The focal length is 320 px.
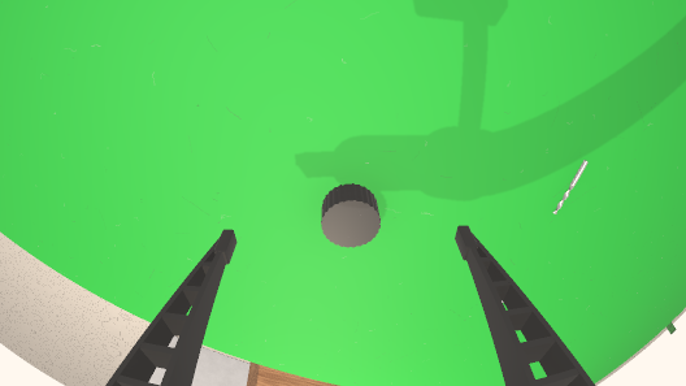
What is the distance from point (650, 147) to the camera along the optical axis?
0.216 meters

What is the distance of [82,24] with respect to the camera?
0.504ft

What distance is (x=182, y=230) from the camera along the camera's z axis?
0.824 ft

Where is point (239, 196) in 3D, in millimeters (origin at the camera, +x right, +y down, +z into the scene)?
(-78, 3, 235)

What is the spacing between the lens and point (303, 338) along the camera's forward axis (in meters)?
0.337

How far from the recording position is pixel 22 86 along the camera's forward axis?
0.551 ft

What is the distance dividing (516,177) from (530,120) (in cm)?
4.9

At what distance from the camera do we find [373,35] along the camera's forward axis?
6.97 inches

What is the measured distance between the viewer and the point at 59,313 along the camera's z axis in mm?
1479

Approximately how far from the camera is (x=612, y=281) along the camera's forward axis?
12.73 inches

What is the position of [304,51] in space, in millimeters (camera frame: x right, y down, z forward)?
(-23, -86, 181)

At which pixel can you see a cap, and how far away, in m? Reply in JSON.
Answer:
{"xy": [350, 216], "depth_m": 0.220}

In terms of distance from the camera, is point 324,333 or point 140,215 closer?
point 140,215

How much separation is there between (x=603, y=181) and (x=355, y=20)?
265mm

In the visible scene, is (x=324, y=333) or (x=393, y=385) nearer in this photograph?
(x=324, y=333)

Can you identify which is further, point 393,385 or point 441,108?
point 393,385

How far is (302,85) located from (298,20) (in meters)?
0.041

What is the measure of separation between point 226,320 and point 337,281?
0.459 feet
